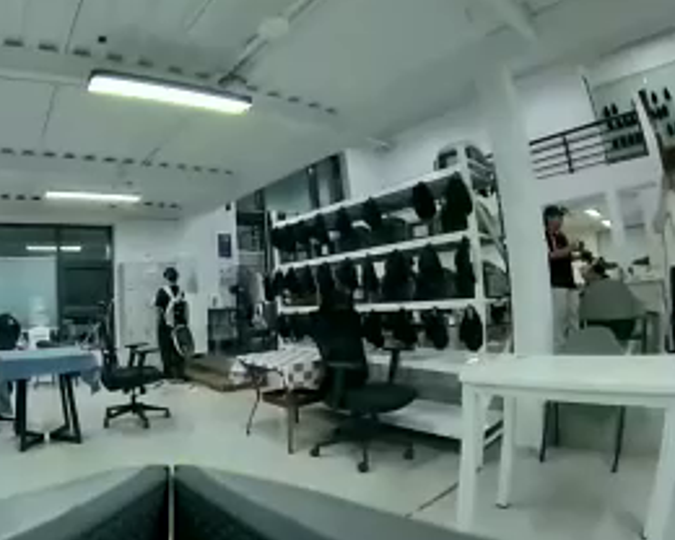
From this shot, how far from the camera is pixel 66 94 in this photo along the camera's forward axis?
2.490m

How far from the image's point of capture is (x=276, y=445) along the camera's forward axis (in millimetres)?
2865

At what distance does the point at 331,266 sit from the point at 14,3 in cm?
299.0

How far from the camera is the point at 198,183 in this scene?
15.545ft

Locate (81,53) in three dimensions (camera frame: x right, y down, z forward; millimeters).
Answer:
(-1634, -1569, 2101)

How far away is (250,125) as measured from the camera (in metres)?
3.844

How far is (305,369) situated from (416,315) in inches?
34.99

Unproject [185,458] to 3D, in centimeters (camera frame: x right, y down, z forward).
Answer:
(-99.2, 136.6, 249.1)

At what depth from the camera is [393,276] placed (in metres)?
3.066

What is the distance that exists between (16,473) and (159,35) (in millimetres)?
3174

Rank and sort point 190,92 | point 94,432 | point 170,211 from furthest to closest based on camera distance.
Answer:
point 170,211
point 94,432
point 190,92

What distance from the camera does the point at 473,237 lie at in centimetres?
265.3

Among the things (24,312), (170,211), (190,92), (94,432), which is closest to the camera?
(190,92)

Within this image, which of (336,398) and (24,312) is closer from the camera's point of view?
(336,398)

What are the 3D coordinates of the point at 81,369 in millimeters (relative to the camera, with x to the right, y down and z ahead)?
(-1868, 792, 2463)

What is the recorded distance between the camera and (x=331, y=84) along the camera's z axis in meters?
3.382

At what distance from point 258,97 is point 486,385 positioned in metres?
2.861

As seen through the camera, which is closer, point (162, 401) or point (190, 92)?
point (190, 92)

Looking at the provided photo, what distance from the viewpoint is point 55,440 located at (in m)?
2.446

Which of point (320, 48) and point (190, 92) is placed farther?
point (320, 48)

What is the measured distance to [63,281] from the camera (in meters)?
3.986

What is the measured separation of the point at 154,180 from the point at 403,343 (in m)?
3.451

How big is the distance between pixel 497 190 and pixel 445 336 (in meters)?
1.170
